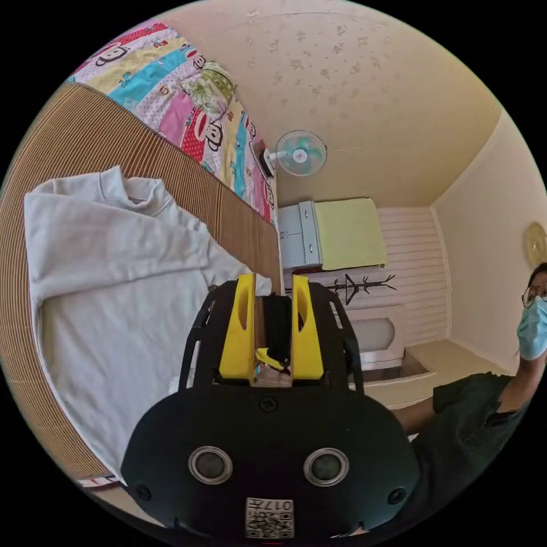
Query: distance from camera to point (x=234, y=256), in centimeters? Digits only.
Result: 67
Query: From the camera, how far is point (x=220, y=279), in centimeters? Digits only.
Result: 56
